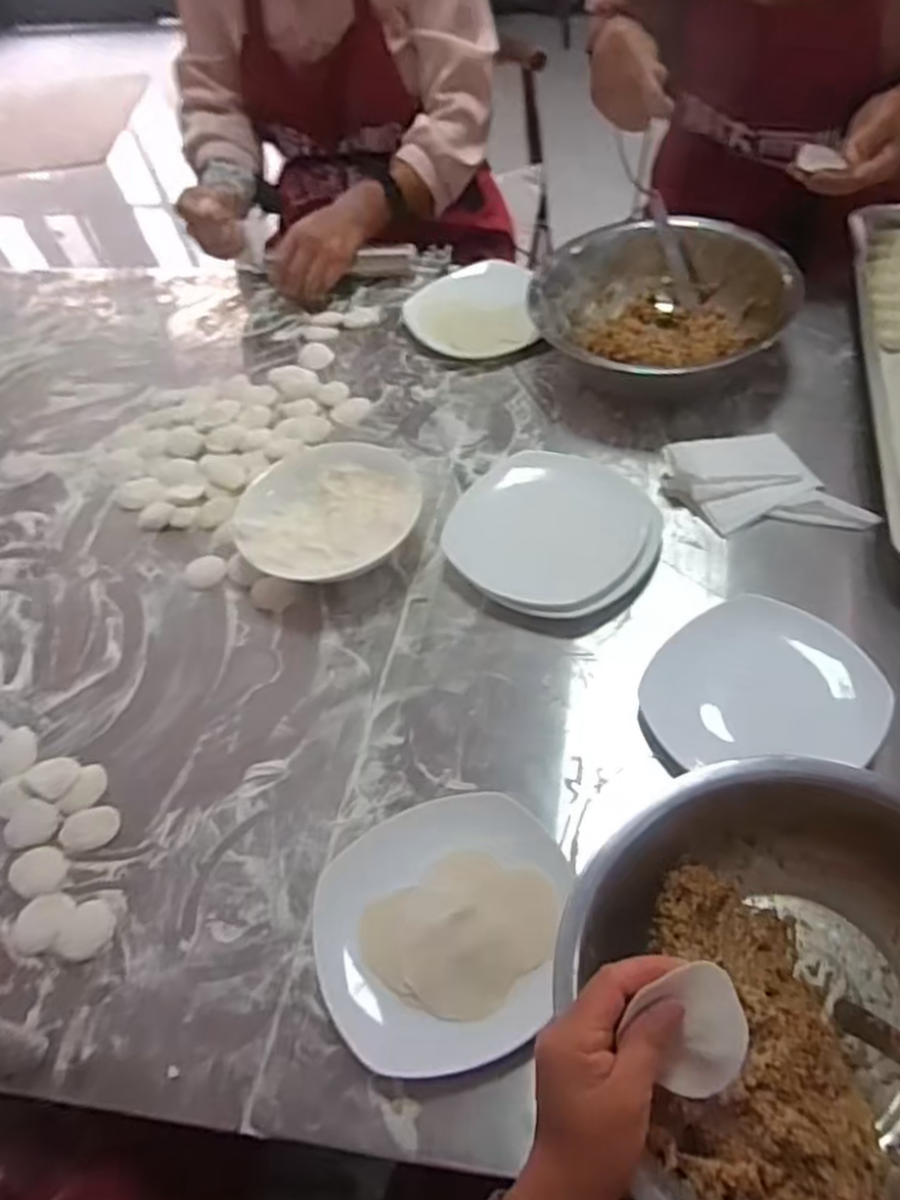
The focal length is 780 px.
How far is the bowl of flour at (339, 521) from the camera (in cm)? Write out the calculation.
Edge pixels: (233, 513), (421, 513)
Actual span ≈ 18.2 cm
Apparent span = 421 - 233 = 188 px
Distance = focal length * actual span / apparent span = 780 * 18.2 / 188 = 75.5 cm
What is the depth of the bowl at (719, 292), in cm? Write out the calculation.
Edge pixels: (529, 297), (804, 297)
Actual span ≈ 30.4 cm
Apparent span = 804 - 529 = 275 px
Distance = focal length * actual span / apparent span = 780 * 30.4 / 275 = 86.2 cm
